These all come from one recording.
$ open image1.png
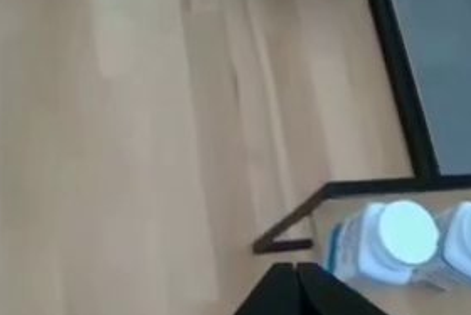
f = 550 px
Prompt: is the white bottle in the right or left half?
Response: right

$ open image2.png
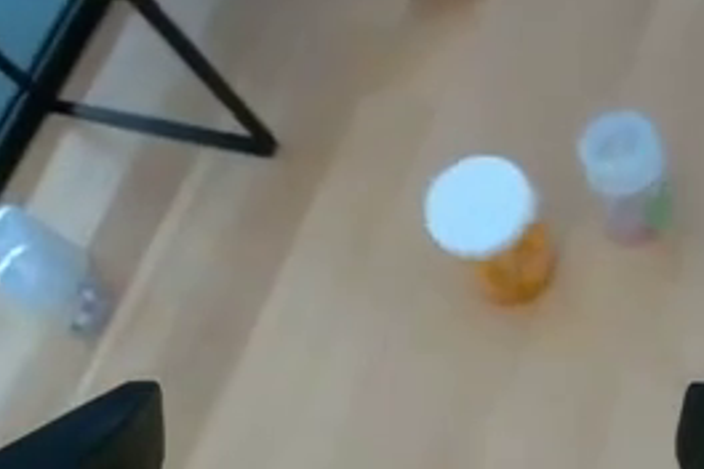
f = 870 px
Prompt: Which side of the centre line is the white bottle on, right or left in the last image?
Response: left

